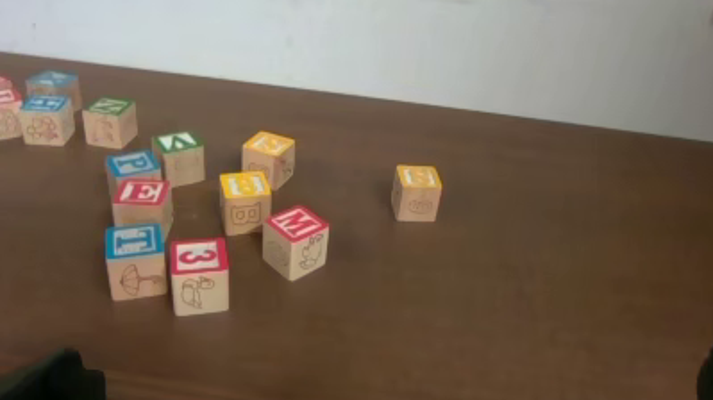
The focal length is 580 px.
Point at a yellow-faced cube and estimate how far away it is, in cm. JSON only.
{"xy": [245, 191], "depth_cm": 38.7}
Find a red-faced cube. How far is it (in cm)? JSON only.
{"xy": [142, 202], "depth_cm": 36.3}
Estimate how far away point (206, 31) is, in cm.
59.4
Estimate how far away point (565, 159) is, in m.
0.56
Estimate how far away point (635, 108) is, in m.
0.62
